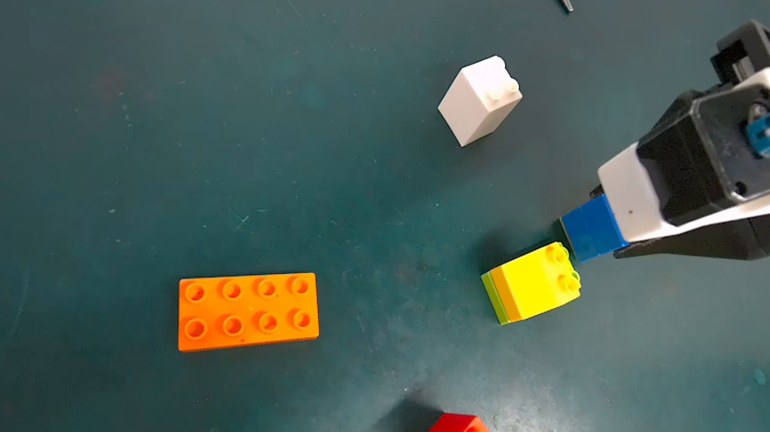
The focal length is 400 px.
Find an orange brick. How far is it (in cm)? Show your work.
Position in the image: (247, 308)
Endpoints: (245, 276), (249, 344)
Apparent size = √((249 − 245)² + (344 − 276)²) = 68 px
Physical size ≈ 3.1 cm
Depth = focal length × physical size / apparent size = 400 × 3.1 / 68 = 18.2 cm
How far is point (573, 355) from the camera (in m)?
0.255
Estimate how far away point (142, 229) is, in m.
0.197
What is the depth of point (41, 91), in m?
0.200
